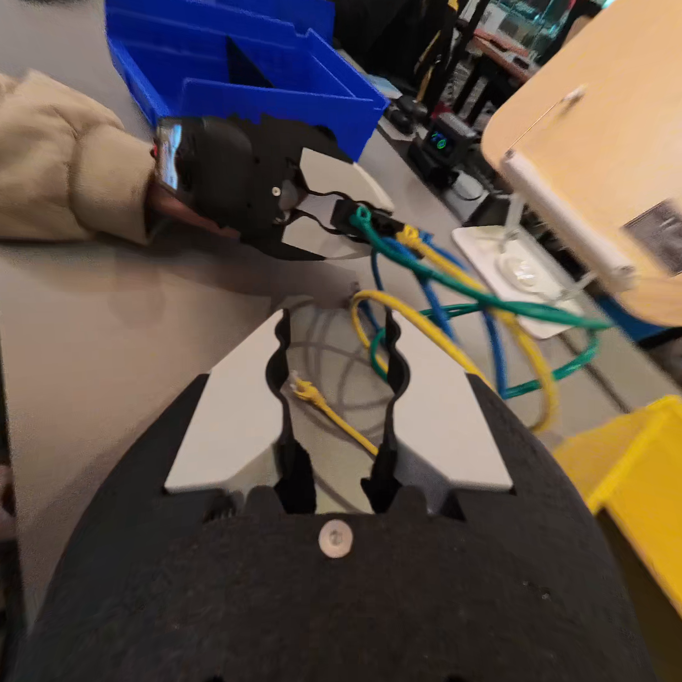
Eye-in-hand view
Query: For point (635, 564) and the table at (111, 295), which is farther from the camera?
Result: Probably the table at (111, 295).
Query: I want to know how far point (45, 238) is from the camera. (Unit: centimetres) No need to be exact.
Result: Roughly 24 cm.
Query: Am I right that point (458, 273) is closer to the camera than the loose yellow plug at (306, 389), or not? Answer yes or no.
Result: Yes.
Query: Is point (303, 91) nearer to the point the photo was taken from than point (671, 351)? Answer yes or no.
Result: Yes.
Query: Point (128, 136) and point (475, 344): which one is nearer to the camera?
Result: Should be point (128, 136).
